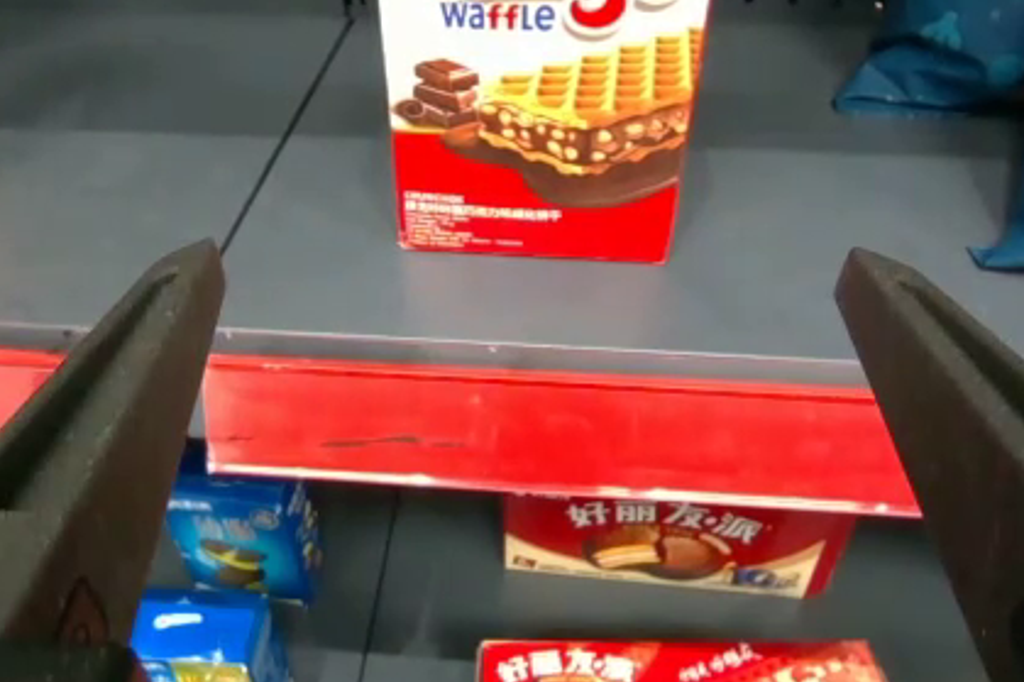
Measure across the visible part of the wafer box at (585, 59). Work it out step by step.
Real size ≈ 10.8 cm
Edges: (384, 59), (700, 59)
Size in pixels = 700 − 384 = 316 px
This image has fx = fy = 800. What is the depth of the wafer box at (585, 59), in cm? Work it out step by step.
Distance = focal length × real size ÷ size in pixels = 800 × 10.8 ÷ 316 = 27.3 cm
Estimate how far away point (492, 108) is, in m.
0.28
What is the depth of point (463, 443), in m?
0.27
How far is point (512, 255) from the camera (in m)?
0.31
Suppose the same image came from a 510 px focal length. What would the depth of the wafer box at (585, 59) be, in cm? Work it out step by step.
Distance = focal length × real size ÷ size in pixels = 510 × 10.8 ÷ 316 = 17.4 cm
